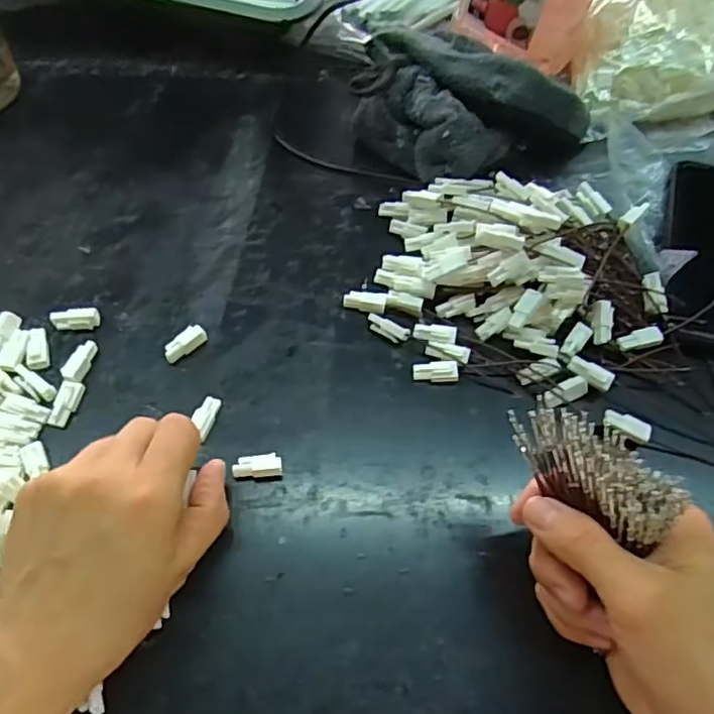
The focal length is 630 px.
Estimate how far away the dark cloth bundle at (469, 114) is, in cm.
44.0
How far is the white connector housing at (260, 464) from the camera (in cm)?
32.5
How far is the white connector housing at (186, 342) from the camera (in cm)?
36.1
